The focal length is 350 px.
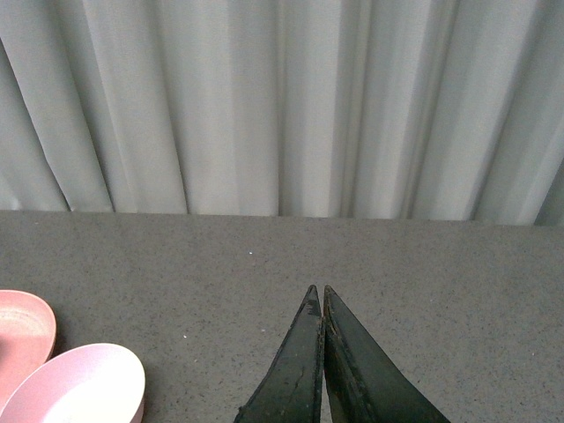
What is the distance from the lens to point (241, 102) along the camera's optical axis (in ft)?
1.77

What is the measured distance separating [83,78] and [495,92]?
0.64m

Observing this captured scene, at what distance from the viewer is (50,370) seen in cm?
33.5

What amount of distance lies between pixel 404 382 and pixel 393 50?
553 mm

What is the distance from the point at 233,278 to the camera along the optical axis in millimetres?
514

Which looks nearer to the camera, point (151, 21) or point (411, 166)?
point (151, 21)

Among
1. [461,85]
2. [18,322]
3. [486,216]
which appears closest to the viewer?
[18,322]

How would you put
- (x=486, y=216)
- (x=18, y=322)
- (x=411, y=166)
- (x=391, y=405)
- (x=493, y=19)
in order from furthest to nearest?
(x=486, y=216)
(x=411, y=166)
(x=493, y=19)
(x=18, y=322)
(x=391, y=405)

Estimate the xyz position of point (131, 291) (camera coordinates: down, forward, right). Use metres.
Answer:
(0.106, 0.493, -0.212)

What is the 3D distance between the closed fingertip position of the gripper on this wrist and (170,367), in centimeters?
35.2

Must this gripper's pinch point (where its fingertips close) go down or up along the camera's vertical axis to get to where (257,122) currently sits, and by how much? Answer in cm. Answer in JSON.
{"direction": "up", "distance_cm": 17.2}

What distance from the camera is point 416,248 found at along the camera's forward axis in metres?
0.58

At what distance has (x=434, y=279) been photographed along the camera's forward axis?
513mm

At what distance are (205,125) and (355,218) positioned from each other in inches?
12.36

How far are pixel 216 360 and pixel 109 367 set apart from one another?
110 mm

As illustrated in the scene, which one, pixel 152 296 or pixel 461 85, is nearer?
pixel 152 296

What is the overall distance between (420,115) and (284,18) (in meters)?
0.26

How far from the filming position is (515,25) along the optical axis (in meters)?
0.48

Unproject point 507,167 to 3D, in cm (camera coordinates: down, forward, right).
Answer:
(-8.8, 63.4, 41.0)

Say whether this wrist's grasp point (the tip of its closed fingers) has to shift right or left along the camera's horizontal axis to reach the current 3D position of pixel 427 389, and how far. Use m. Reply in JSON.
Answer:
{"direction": "right", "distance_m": 0.147}

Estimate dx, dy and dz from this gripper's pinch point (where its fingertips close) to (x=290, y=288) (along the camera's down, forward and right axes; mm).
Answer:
(80, 396, 3)

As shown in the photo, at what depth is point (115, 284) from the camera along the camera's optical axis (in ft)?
1.66

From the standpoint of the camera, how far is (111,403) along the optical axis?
0.34m

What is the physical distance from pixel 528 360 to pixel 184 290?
434 millimetres

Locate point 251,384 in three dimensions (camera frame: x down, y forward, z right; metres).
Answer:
(0.181, 0.374, -0.033)

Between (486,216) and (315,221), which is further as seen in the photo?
(486,216)

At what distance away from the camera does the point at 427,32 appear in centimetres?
48.8
